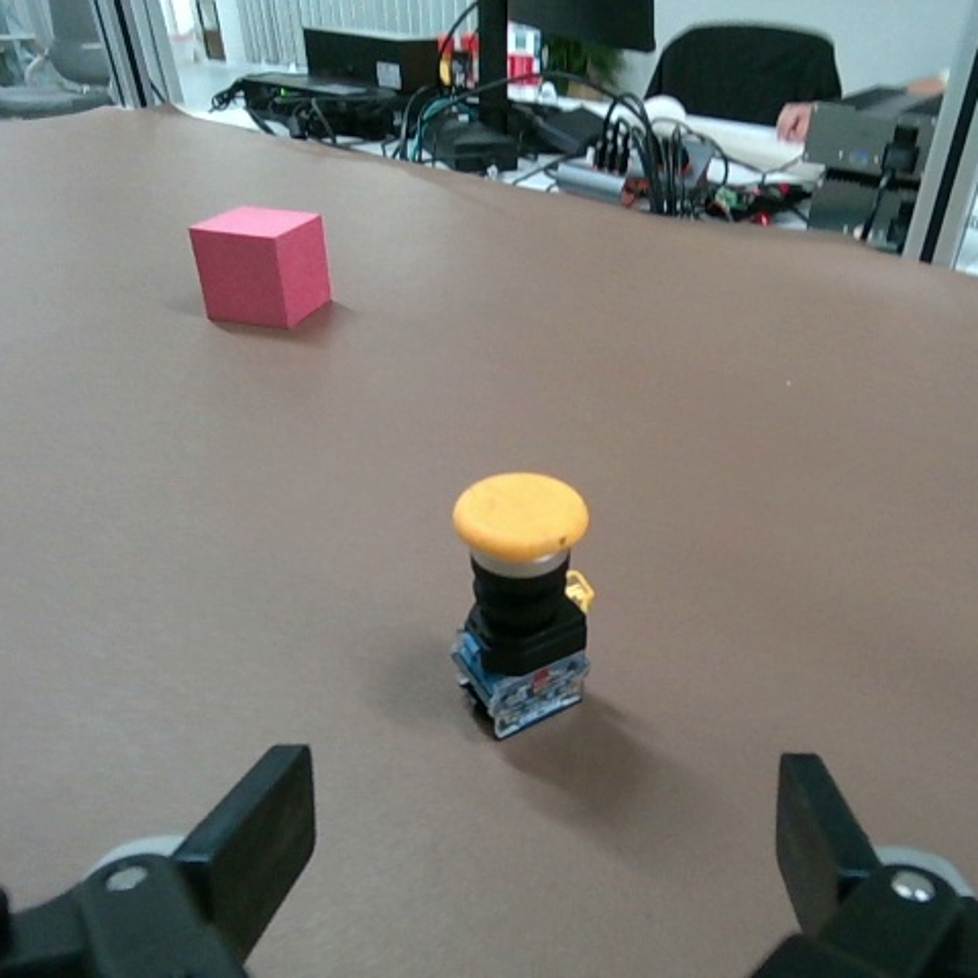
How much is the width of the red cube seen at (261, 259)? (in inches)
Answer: About 3.1 in.
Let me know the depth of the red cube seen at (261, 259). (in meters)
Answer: About 0.483 m.
